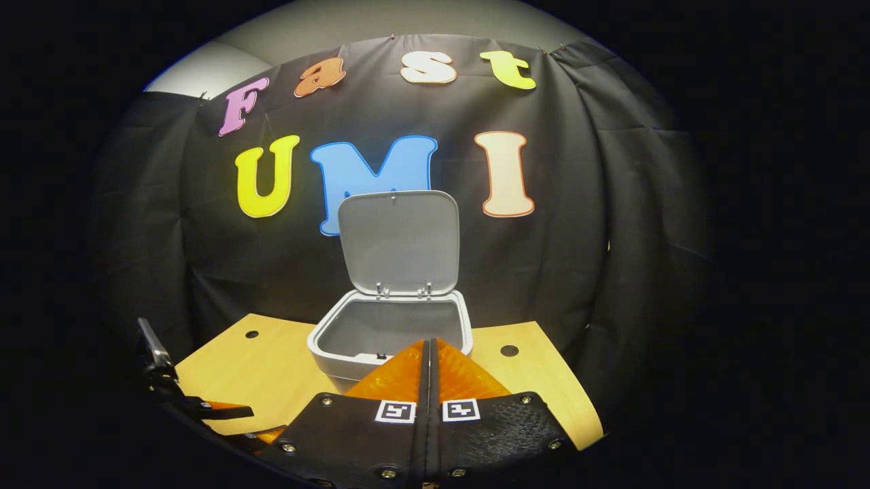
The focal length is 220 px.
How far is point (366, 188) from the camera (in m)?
0.554
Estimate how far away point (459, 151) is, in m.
0.545
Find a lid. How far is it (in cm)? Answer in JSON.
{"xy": [397, 225], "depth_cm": 34.2}
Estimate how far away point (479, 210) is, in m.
0.589
